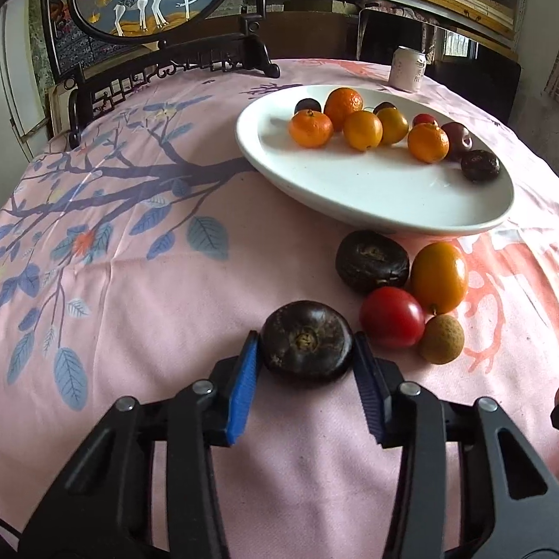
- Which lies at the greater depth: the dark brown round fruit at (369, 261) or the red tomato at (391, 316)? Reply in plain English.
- It's the dark brown round fruit.
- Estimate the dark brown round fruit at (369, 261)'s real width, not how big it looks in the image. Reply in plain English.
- About 0.040 metres.
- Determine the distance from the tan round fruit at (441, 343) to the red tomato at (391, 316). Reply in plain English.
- It comes to 0.030 metres.
